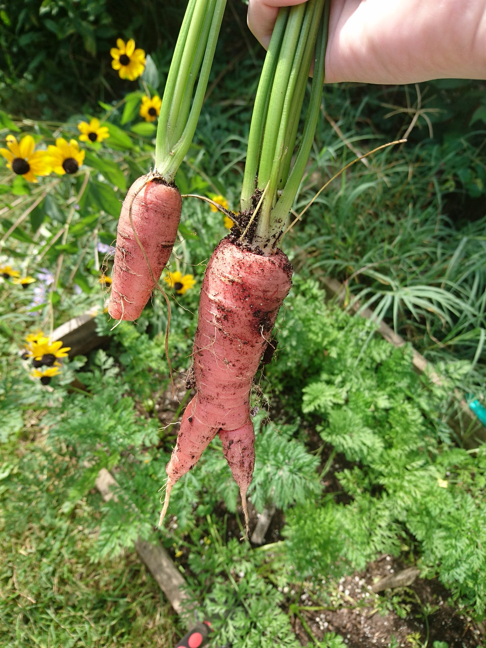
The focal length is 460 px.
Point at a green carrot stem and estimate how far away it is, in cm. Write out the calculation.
Pixel: (262, 111)
Opposite edges: (242, 210), (281, 10)
Span in the image = √((281 - 242)² + (210 - 10)²) = 204 px
True span ≈ 11.6 cm
Depth = focal length · true span / span in the image = 460 · 11.6 / 204 = 26.2 cm
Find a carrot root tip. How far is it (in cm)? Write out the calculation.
Pixel: (166, 501)
Opposite edges: (160, 525), (170, 479)
Span in the image = √((170 - 160)² + (525 - 479)²) = 47 px
True span ≈ 3.5 cm
Depth = focal length · true span / span in the image = 460 · 3.5 / 47 = 34.3 cm
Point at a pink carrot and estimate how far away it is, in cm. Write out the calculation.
Pixel: (152, 237)
Opposite edges: (124, 318), (160, 177)
Span in the image = √((160 - 124)² + (318 - 177)²) = 146 px
True span ≈ 9.6 cm
Depth = focal length · true span / span in the image = 460 · 9.6 / 146 = 30.2 cm
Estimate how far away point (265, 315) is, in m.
0.297
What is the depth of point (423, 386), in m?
0.449
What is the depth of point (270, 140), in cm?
26.0
